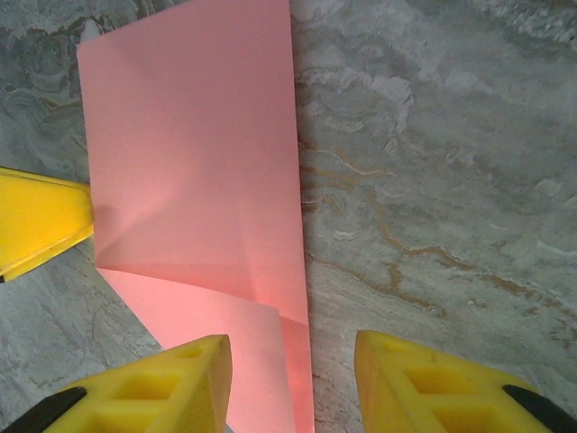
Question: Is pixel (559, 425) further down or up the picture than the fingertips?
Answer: In the picture, pixel (559, 425) appears further down.

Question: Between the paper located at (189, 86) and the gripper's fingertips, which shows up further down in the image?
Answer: The gripper's fingertips are further down in the image.

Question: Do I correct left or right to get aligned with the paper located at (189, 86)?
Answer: Left, judging by the image.

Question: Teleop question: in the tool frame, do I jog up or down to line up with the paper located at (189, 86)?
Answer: In the tool frame, pointing straight at the paper located at (189, 86) requires the gripper to move up.

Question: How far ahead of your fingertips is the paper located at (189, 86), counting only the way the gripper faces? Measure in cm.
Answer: 8.4 centimeters in the pointing direction.

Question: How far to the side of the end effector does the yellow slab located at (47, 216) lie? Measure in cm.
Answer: For the yellow slab located at (47, 216): 9.4 centimeters left.

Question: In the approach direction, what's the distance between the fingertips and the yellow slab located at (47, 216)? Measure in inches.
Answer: Approximately 2.0 inches.

